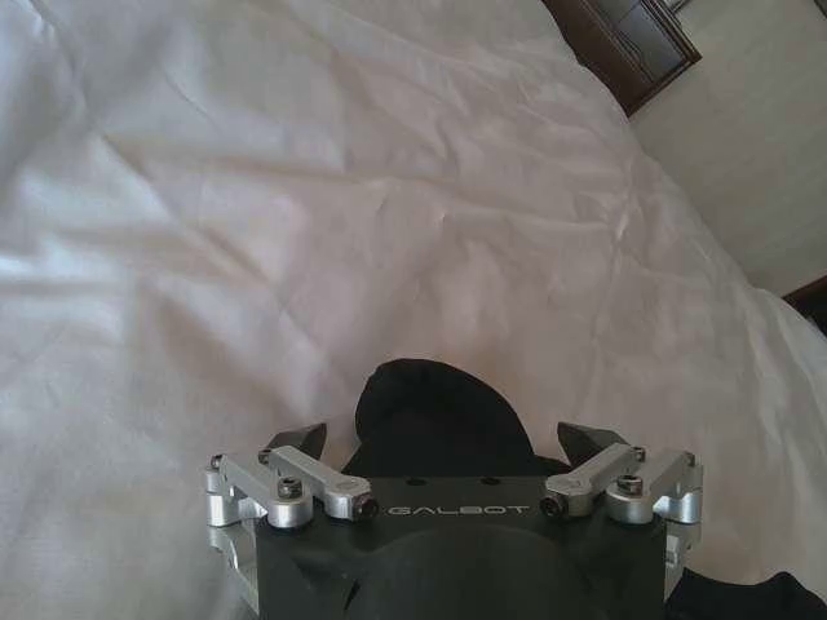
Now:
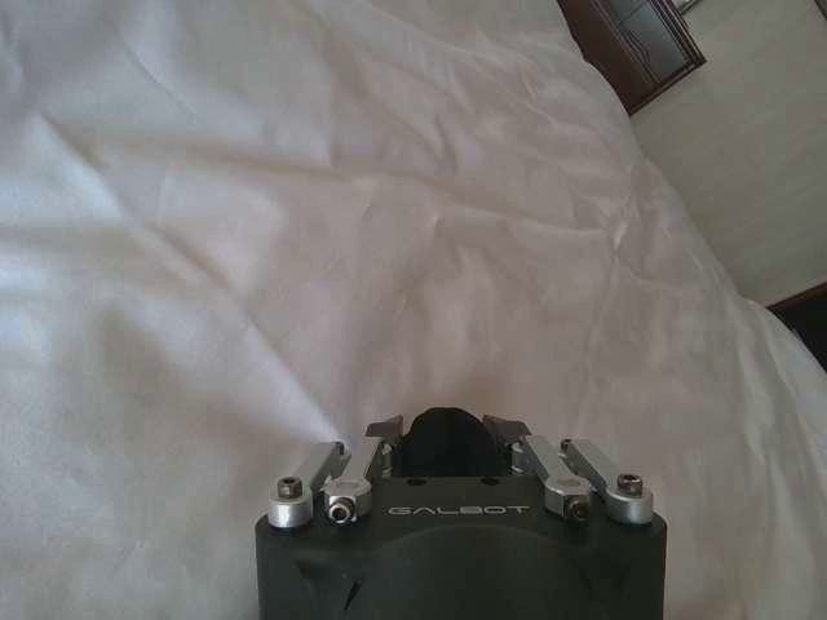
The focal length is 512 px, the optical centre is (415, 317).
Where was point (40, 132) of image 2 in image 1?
[100, 149]
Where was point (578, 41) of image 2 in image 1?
[572, 46]
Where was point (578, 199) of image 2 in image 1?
[578, 195]
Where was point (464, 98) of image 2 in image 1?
[463, 105]
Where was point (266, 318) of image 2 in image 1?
[297, 303]
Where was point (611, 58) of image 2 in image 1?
[607, 61]
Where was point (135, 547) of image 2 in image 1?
[200, 493]
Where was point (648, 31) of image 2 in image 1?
[641, 32]
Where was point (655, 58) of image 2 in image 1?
[650, 58]
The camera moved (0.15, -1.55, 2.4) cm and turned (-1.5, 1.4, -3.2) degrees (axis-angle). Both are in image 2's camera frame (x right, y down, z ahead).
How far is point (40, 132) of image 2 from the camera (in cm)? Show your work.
Match in image 1: (100, 149)
Lens distortion: small
With the camera's turn undone = (100, 149) rotated by (1.5, -1.4, 3.2) degrees = (90, 113)
Parallax in x = 90 - 40 = 50 px
Pixels from centre = 90 - 415 = -325 px
Depth = (focal length * move right - pixels from centre * move ahead) / parallax = (512 * 0.15 - (-325) * 2.4) / 50 = (76.8 - (-780)) / 50 = 856.8 / 50 = 17.1 cm
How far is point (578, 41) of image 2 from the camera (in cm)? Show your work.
Match in image 1: (572, 46)
Lens distortion: small
With the camera's turn undone = (572, 46) rotated by (1.5, -1.4, 3.2) degrees = (576, 40)
Parallax in x = 576 - 578 = -2 px, too small to triangulate
Estimated depth ≈ 255.7 cm
